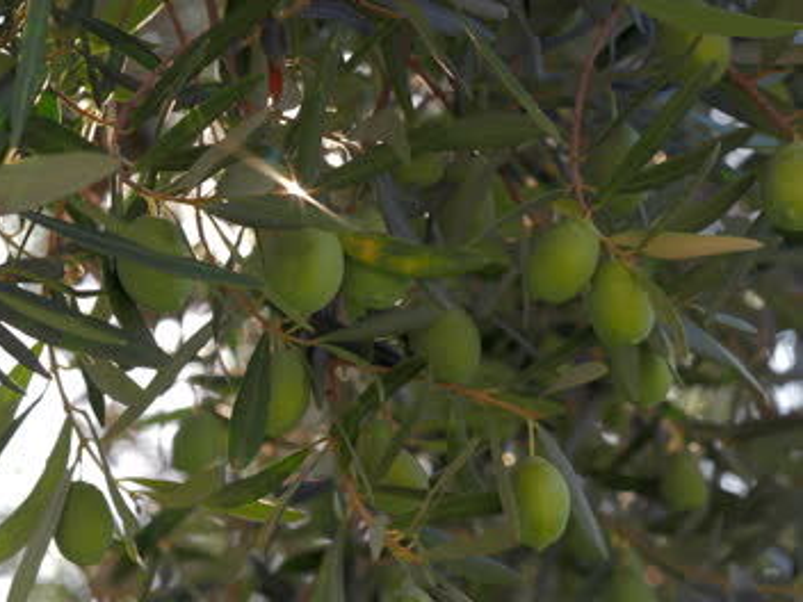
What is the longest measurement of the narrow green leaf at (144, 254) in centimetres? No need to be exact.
5

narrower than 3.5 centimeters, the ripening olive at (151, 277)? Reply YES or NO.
YES

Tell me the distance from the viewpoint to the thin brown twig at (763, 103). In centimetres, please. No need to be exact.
53

